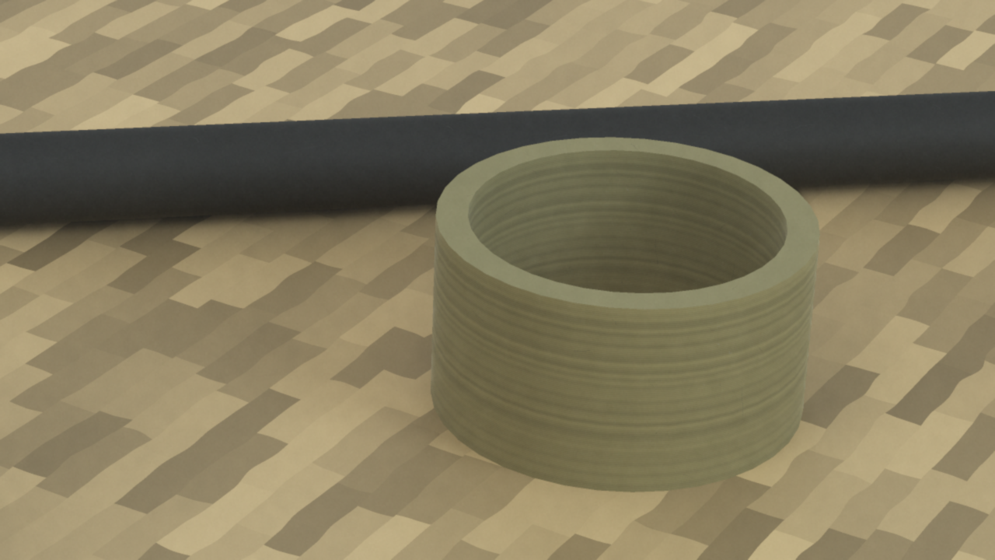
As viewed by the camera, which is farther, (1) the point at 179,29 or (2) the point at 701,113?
(1) the point at 179,29

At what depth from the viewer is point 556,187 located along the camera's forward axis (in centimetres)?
72.5

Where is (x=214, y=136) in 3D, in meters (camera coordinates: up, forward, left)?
(0.038, 0.777, 0.076)

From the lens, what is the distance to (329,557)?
0.643 meters

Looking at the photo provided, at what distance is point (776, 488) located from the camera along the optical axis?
676 mm

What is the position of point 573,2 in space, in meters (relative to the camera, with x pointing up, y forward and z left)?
(0.089, 0.936, -0.024)

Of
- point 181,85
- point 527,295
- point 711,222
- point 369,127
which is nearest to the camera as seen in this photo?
point 527,295

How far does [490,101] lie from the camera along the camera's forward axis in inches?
34.04

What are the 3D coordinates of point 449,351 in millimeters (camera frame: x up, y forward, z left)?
(-17, 685, 11)

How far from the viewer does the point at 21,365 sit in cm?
71.4

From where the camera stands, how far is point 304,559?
642 millimetres

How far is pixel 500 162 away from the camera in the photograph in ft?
2.345

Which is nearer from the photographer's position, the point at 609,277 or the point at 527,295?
the point at 527,295

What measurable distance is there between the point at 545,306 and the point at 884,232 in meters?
0.172

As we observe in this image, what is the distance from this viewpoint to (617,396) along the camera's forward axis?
660 mm

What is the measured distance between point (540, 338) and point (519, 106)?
213 millimetres

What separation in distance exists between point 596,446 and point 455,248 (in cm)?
5.6

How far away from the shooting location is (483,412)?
0.678m

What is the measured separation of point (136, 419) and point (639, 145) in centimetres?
14.3

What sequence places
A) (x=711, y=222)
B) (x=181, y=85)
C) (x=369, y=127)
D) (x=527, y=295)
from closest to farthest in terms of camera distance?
(x=527, y=295) → (x=711, y=222) → (x=369, y=127) → (x=181, y=85)

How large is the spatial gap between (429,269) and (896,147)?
139mm

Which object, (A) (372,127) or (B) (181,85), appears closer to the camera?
(A) (372,127)
